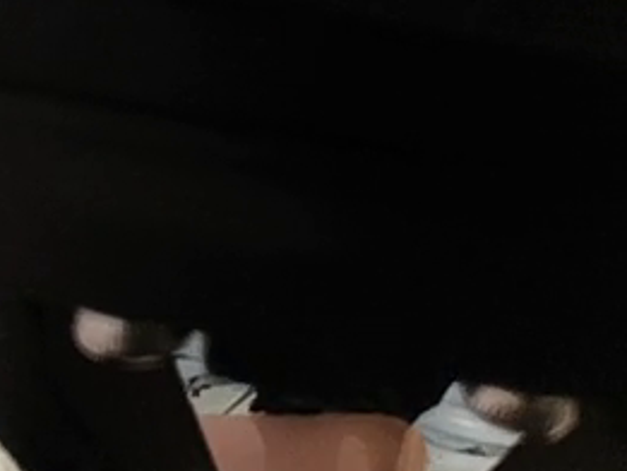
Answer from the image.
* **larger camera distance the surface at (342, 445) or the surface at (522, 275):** The surface at (342, 445)
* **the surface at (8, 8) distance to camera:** 0.031 metres
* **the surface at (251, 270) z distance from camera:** 0.036 metres
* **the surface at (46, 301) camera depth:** 0.041 metres
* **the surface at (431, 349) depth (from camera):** 0.038 metres
